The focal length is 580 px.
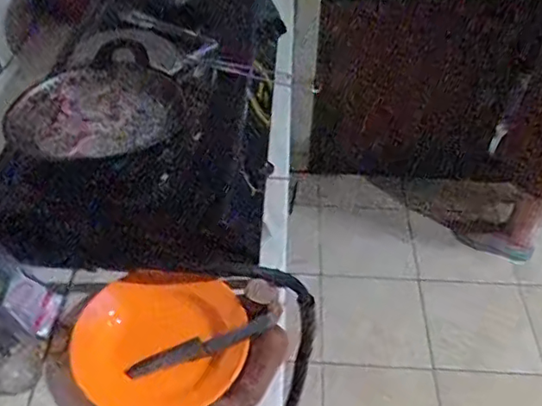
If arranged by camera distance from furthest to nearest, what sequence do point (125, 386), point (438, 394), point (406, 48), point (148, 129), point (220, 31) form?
point (406, 48) > point (438, 394) > point (220, 31) > point (148, 129) > point (125, 386)

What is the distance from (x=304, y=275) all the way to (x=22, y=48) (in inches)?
42.11

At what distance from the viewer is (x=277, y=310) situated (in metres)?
0.750

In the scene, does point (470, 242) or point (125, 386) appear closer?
point (125, 386)

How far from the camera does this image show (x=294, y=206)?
1.801 meters

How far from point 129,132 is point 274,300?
11.93 inches

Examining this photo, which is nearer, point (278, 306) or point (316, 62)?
point (278, 306)

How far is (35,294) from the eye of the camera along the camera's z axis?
0.753 metres

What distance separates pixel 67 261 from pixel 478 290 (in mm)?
1348

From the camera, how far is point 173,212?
30.79 inches

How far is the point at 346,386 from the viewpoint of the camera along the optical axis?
156.6 cm

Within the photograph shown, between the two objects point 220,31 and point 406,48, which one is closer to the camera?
point 220,31

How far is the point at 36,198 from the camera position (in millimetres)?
762

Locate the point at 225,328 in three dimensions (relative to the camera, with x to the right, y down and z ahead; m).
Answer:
(-0.057, 0.158, 0.727)

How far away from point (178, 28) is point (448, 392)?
1145 millimetres

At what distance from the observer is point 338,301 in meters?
1.830

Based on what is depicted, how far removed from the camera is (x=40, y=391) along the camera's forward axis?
0.682 meters

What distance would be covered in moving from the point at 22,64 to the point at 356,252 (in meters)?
1.120

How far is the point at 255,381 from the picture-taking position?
681mm

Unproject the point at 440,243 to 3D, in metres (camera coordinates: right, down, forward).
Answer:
(0.533, 0.128, 1.848)

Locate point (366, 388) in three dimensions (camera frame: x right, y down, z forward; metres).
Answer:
(0.253, 0.493, 1.555)

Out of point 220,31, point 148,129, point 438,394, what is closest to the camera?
point 148,129

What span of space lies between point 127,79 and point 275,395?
1.610 feet
